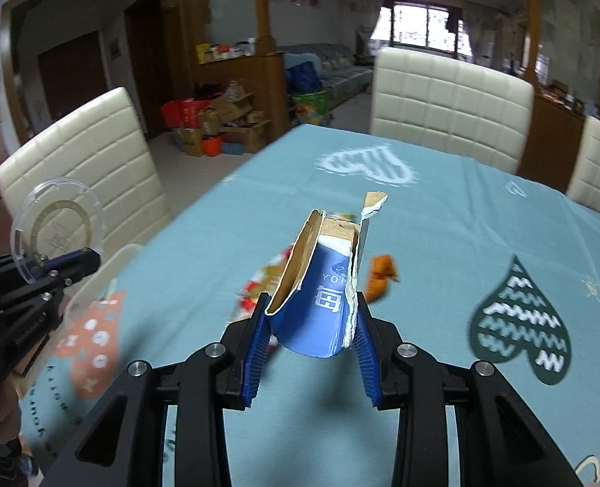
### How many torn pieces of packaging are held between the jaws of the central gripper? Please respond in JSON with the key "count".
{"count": 1}

### Compared with pixel (512, 90), is pixel (440, 30) closer to the camera?
No.

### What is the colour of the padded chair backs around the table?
Cream white

### What's the distance to the torn blue carton near (316, 303) from the camera position?
0.121 meters.

### Looking at this photo, what's the depth of pixel (329, 434)?
0.154 meters.

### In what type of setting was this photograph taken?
Inside a home

### What's the camera depth reading for pixel (120, 124)?
0.468 meters.

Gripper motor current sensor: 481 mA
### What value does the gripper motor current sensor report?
481 mA

